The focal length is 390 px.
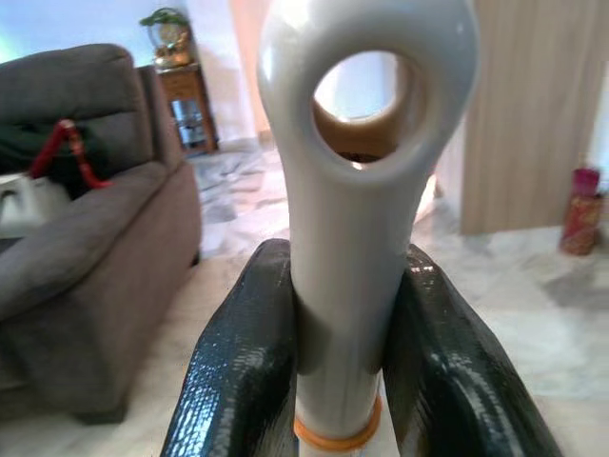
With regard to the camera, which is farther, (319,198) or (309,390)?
(309,390)

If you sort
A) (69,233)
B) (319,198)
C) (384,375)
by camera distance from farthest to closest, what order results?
(69,233), (384,375), (319,198)

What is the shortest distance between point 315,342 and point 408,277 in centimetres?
2.2

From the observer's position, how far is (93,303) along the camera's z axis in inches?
32.74

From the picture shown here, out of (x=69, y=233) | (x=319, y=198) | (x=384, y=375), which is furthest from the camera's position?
(x=69, y=233)

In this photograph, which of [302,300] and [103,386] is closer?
[302,300]

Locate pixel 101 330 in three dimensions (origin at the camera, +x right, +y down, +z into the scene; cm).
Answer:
(-45.6, 23.0, 85.2)

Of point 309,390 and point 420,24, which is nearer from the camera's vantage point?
point 420,24

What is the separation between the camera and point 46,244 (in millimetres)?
808

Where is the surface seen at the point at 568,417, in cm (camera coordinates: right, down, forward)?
(56.2, 41.1, 83.0)

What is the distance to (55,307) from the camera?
79.0 centimetres

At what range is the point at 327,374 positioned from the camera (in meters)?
0.08

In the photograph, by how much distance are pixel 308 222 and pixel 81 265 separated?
881 millimetres

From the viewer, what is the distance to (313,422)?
3.67 inches

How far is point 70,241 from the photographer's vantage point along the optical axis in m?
0.82

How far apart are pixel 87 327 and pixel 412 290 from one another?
0.92 metres

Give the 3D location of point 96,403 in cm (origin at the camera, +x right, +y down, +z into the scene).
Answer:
(-50.3, 42.1, 91.8)

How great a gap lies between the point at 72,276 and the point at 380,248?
88.2cm

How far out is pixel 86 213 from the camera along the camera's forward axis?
903mm

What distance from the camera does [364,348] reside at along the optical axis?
7.6cm

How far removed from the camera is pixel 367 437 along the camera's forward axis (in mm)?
99

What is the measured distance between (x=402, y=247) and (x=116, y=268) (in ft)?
3.18
